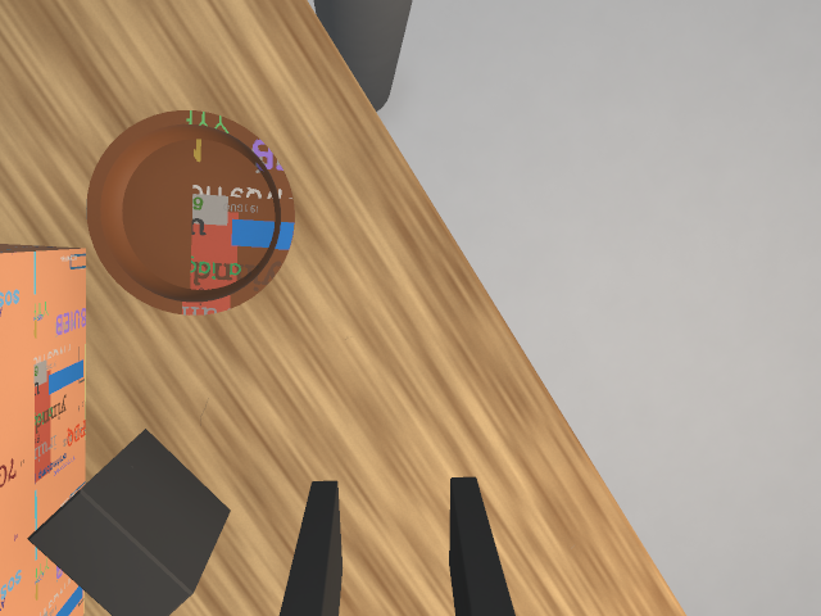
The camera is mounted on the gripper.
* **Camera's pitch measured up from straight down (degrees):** 8
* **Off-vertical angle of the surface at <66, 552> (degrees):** 90
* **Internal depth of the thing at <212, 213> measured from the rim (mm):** 11
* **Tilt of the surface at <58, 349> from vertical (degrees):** 0
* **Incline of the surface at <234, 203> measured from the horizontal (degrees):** 0
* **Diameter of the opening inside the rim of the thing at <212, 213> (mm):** 63
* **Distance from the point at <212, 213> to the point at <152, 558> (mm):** 121
